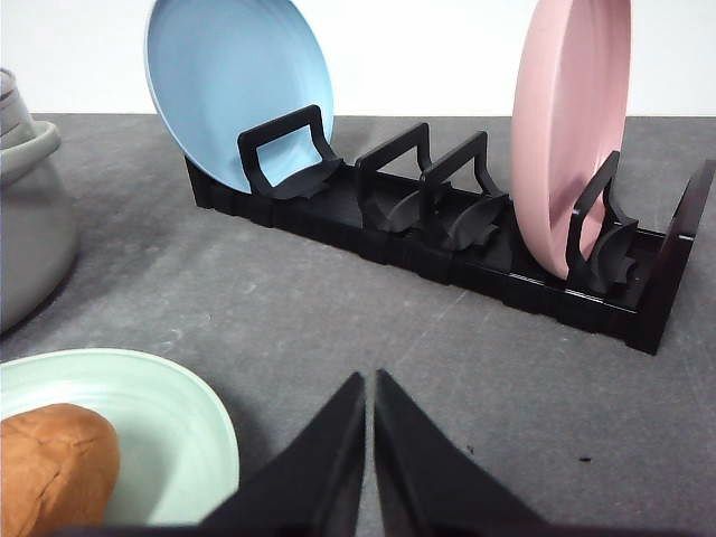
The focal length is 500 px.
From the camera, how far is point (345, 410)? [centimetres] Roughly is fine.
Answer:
10 cm
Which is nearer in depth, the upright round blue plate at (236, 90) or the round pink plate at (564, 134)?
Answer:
The round pink plate
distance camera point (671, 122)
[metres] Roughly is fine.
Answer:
0.64 m
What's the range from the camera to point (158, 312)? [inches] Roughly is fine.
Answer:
14 in
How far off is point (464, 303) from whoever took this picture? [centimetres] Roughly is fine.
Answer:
35 cm
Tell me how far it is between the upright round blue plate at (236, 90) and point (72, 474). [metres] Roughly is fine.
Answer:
0.37 m
